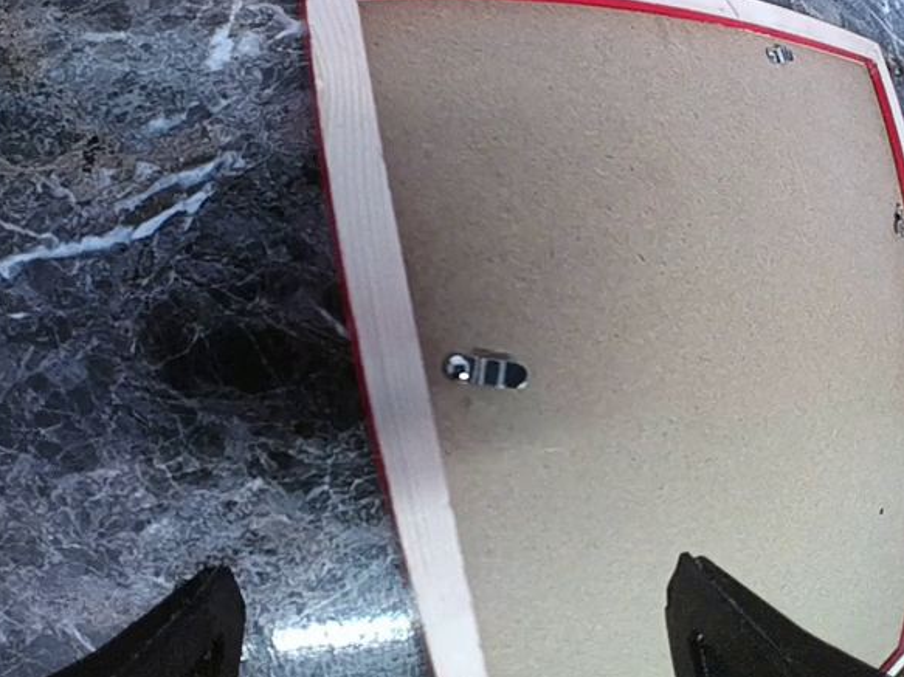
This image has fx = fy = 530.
Question: What tool-frame translation puts the tip on the dark marble at (163,408)? Roughly is fine.
Answer: From the current fingertip position, the dark marble at (163,408) is reached by moving 8 cm left, 1 cm up and 5 cm forward.

Question: How far above or below the gripper's pointing line does the small metal clip at (483,369) sit in the in-hand camera? Roughly is fine.
Answer: On the wrist cam picture, the small metal clip at (483,369) is away from where the fingers aim, vertically, by 1 cm up.

Question: What's the camera depth reading for the small metal clip at (483,369)? Roughly is fine.
Answer: Measured from the camera, the small metal clip at (483,369) is 15 cm away.

